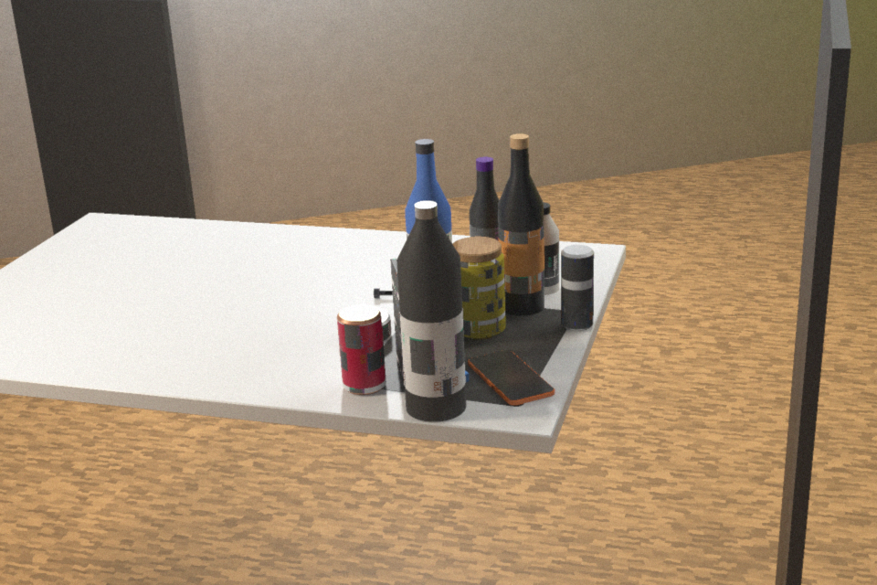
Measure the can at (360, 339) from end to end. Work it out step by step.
Real size: about 13.3 cm
Endpoints: (358, 304), (364, 394)
Size in pixels = sqrt((364 - 358)^2 + (394 - 304)^2) = 90 px
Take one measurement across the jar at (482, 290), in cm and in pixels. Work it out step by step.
Real size: about 16.3 cm
Endpoints: (476, 237), (488, 337)
Size in pixels = sqrt((488 - 476)^2 + (337 - 237)^2) = 101 px
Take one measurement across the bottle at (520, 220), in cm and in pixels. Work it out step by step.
Real size: about 30.7 cm
Endpoints: (518, 134), (523, 315)
Size in pixels = sqrt((523 - 518)^2 + (315 - 134)^2) = 181 px
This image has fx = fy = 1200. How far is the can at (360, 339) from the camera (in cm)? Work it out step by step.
Distance = focal length * real size / size in pixels = 1200 * 13.3 / 90 = 177.3 cm
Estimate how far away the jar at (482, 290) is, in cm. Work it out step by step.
Distance = focal length * real size / size in pixels = 1200 * 16.3 / 101 = 193.7 cm
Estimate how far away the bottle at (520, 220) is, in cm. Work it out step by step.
Distance = focal length * real size / size in pixels = 1200 * 30.7 / 181 = 203.5 cm
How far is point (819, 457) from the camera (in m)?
2.984
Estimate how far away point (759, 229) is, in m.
4.430
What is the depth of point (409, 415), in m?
1.725
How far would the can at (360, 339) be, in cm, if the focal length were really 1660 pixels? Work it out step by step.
Distance = focal length * real size / size in pixels = 1660 * 13.3 / 90 = 245.3 cm
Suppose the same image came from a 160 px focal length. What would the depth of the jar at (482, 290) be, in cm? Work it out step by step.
Distance = focal length * real size / size in pixels = 160 * 16.3 / 101 = 25.8 cm
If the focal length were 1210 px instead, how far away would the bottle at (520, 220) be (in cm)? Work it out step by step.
Distance = focal length * real size / size in pixels = 1210 * 30.7 / 181 = 205.2 cm
